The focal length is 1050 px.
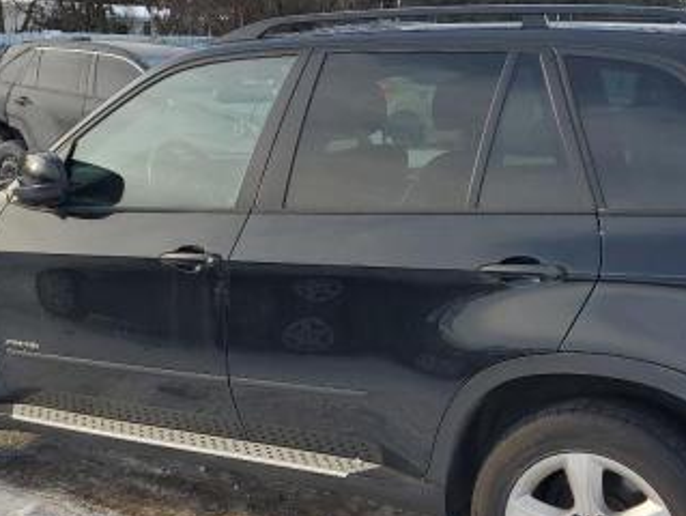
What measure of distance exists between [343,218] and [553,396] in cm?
85

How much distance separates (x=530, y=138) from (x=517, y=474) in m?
0.97

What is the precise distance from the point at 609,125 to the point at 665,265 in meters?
0.46

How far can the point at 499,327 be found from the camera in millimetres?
2929

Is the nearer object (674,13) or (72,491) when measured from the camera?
(674,13)

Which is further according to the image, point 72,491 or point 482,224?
point 72,491

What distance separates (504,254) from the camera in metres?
2.95

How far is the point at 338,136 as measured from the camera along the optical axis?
11.2 ft

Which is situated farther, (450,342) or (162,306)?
(162,306)

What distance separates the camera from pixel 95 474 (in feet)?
14.3

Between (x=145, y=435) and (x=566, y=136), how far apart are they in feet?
5.95

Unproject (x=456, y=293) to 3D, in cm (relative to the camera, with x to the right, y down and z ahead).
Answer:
(33, 10, 300)

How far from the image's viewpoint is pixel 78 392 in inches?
153

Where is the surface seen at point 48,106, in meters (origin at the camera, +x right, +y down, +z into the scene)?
(-2.82, -1.44, 10.44)

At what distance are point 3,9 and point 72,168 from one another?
32.4 meters

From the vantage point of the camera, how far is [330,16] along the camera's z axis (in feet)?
12.6

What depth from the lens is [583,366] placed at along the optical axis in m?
2.80

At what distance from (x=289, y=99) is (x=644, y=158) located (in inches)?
47.9

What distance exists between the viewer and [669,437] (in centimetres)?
275

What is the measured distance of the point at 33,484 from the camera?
4269mm

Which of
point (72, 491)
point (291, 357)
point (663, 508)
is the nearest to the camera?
point (663, 508)

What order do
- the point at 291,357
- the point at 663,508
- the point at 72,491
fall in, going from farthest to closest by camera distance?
1. the point at 72,491
2. the point at 291,357
3. the point at 663,508

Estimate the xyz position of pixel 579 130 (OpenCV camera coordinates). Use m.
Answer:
(0.67, -0.36, 3.00)
